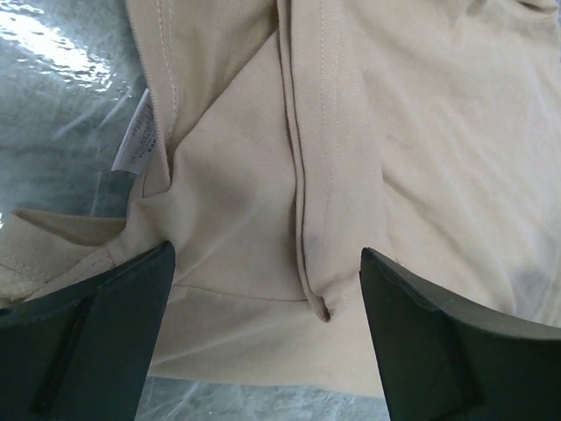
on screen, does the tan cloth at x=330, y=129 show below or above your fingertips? above
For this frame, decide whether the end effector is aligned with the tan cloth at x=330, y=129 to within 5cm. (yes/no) yes
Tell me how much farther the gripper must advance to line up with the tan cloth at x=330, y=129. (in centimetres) approx. 7.2cm
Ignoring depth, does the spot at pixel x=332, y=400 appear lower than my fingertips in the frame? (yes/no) yes
